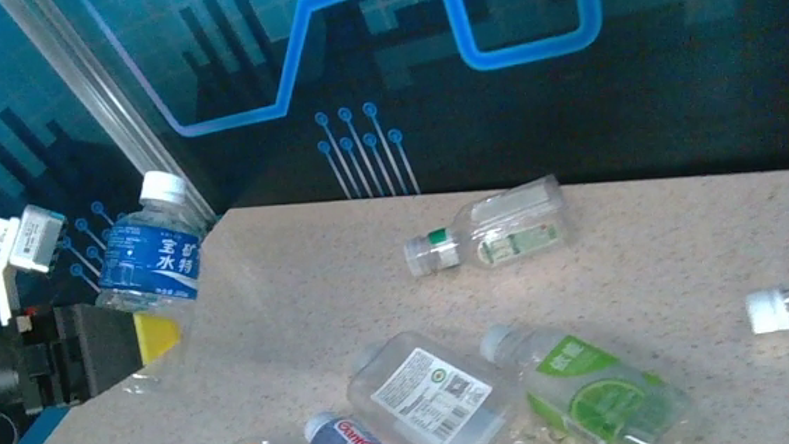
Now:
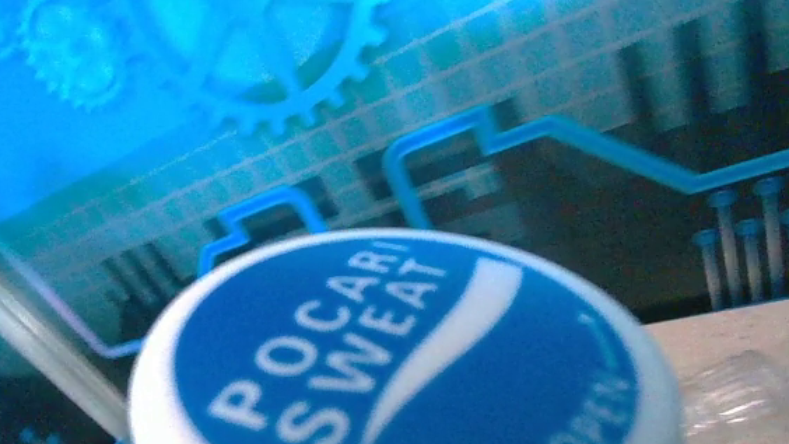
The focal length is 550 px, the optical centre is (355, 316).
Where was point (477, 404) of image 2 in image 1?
moved
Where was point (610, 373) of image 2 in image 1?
moved
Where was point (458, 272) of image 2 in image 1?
moved
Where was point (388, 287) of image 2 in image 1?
moved
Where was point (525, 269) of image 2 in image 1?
moved
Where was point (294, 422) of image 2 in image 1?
moved
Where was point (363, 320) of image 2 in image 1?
moved
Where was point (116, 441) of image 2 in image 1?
hidden
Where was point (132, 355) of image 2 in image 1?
[209, 135]
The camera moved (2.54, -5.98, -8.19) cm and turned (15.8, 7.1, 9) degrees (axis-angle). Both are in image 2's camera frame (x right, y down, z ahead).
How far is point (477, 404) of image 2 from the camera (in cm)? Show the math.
Same point in image 1: it moved, so can't triangulate
Estimated depth ≈ 5.7 cm
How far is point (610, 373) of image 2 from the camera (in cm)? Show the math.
Same point in image 1: it moved, so can't triangulate
Estimated depth ≈ 6.0 cm
